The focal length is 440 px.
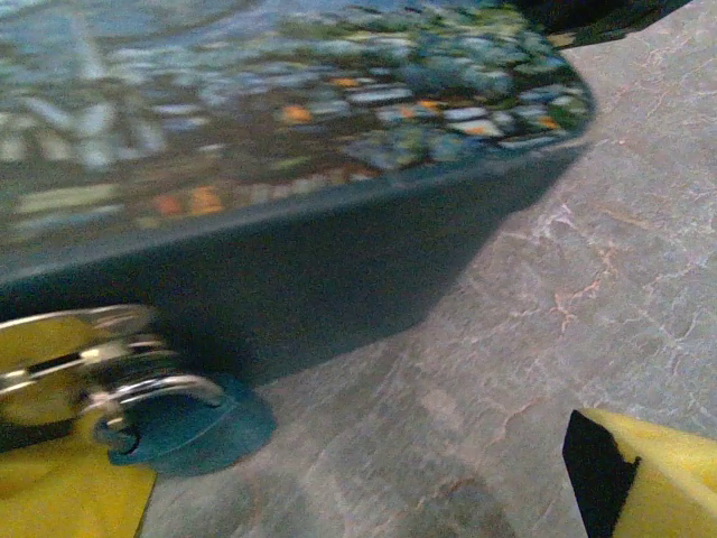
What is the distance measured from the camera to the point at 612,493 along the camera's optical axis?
7.8 cm

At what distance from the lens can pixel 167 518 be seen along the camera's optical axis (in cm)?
9.3

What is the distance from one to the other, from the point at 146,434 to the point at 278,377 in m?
0.04

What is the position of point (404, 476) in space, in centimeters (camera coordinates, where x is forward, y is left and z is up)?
(10.7, -1.3, -5.1)

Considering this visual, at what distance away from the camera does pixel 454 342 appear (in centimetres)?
12.9

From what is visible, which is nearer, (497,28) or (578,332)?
(497,28)

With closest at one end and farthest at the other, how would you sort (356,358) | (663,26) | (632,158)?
(356,358), (632,158), (663,26)

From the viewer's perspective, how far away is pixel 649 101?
0.724 ft

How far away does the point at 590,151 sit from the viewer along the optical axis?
18.9 cm

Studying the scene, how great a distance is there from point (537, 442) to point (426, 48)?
0.10 meters

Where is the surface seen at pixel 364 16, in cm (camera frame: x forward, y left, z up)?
(7.1, -0.2, 4.1)

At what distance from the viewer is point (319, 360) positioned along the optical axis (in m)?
0.11

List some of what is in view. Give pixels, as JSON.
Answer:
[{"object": "dark-blue patterned box", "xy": [291, 146]}, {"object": "padlock", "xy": [80, 365]}]

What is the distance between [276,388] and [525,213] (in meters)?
0.11

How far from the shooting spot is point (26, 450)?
2.91 inches

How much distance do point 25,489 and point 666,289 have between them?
0.618 ft

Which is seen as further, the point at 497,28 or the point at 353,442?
the point at 353,442

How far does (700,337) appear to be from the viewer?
0.490 ft
